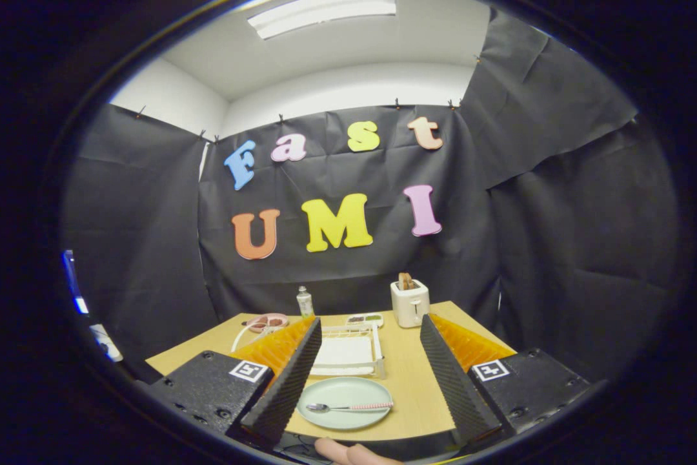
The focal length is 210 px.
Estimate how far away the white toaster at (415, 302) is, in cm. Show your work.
Physical size ≈ 13.3 cm
Endpoints: (392, 305), (429, 301)
Size in pixels = √((429 - 392)² + (305 - 301)²) = 37 px
Distance = focal length · physical size / size in pixels = 210 · 13.3 / 37 = 75.5 cm
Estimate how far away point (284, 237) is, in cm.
106.4
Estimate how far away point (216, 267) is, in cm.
100.1
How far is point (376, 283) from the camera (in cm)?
104.8
